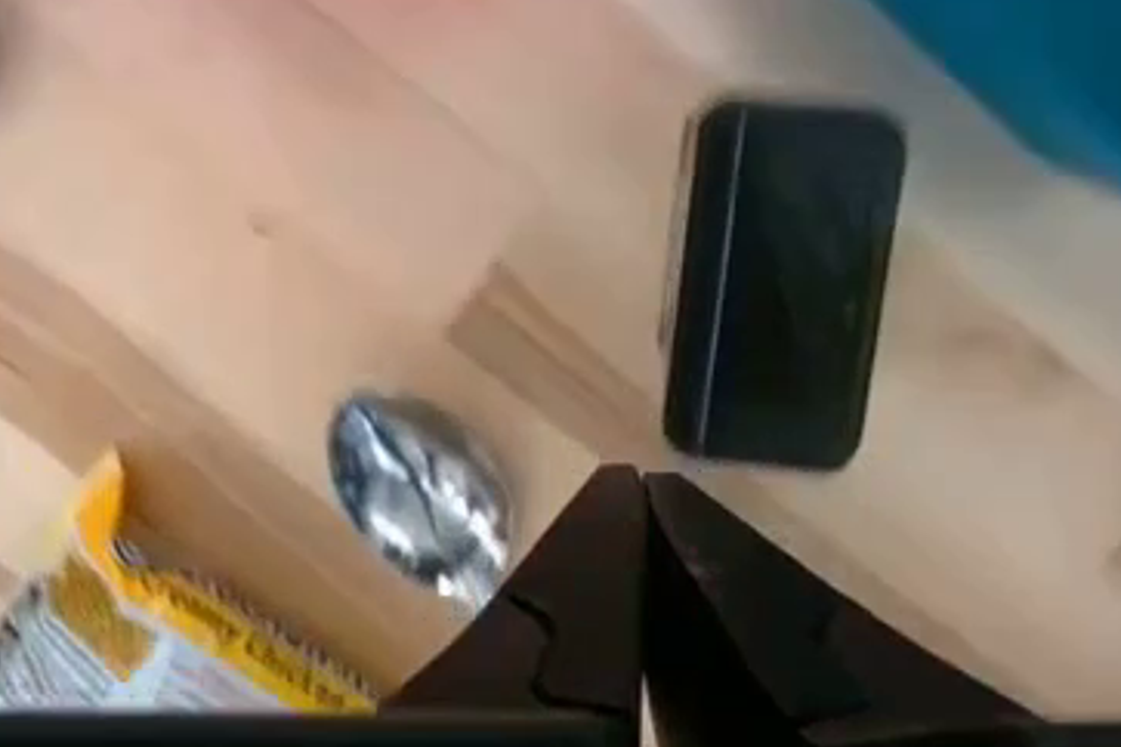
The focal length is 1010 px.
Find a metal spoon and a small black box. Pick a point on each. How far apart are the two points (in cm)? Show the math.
Metal spoon: pixel (421, 489), depth ≈ 24.1 cm
Small black box: pixel (789, 282), depth ≈ 15.6 cm
Offset across the image ≈ 8.1 cm
Depth offset = 24.1 − 15.6 = 8.5 cm
Total distance = √(offset across the image² + depth offset²) = √(8.1² + 8.5²) = 11.7 cm
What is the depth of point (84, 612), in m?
0.237
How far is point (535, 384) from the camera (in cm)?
24.7
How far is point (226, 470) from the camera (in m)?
0.259
